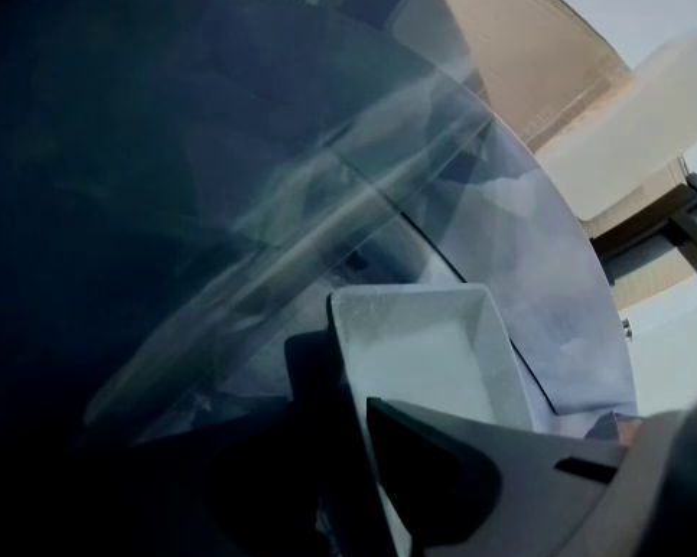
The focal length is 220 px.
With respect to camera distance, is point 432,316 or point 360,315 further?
point 432,316

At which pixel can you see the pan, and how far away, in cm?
(420, 348), 15.3 cm

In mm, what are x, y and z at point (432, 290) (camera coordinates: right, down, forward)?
(54, 8, 136)

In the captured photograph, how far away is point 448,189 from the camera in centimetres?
19.4

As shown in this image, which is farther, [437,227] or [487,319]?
[437,227]

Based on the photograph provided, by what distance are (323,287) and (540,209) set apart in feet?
0.64

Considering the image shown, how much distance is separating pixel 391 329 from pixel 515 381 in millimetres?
128

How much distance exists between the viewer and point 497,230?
7.29 inches

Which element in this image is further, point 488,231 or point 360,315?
point 488,231

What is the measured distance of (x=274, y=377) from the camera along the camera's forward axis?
0.11 m

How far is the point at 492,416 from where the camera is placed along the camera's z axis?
158 mm

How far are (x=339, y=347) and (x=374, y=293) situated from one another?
0.117 ft

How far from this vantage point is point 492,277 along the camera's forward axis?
21.1 centimetres

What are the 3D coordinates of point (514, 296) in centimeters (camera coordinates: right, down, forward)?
(18.1, 1.7, 20.5)

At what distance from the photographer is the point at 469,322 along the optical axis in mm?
186

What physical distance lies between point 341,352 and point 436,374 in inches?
3.82

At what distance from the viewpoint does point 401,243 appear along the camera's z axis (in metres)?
0.21

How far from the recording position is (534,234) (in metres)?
0.16
